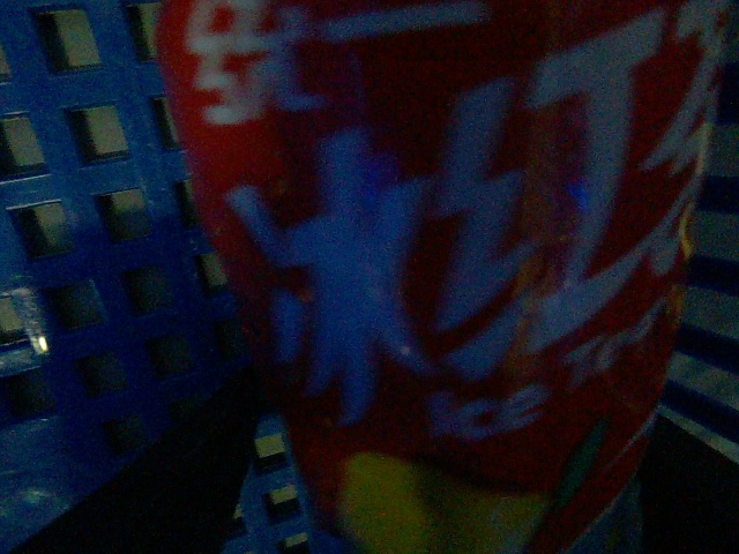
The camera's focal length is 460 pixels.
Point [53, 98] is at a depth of 0.08 m.
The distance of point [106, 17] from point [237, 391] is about 0.07 m.
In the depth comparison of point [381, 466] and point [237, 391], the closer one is point [381, 466].
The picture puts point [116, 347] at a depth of 0.09 m.
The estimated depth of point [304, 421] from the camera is 0.07 m.
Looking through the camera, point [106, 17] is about 0.08 m away.
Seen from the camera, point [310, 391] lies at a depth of 0.07 m.
